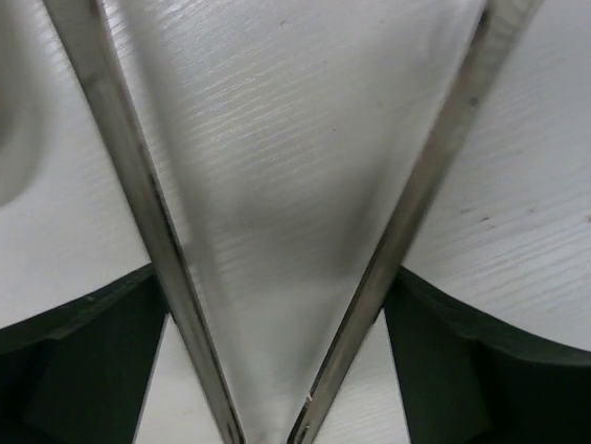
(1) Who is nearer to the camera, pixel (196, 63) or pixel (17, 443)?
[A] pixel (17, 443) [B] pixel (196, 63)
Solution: [A]
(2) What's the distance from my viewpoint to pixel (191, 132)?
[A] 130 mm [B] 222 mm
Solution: [A]
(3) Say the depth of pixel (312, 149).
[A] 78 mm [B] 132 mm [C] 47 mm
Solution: [B]
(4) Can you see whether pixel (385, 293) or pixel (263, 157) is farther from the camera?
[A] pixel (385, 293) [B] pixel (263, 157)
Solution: [A]
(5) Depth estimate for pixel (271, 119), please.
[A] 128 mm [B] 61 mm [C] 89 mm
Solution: [A]
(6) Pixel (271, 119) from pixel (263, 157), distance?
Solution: 13 mm.
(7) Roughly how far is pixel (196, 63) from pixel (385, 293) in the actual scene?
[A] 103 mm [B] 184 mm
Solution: [A]
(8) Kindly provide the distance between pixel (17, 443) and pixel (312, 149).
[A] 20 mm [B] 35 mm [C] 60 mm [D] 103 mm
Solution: [D]
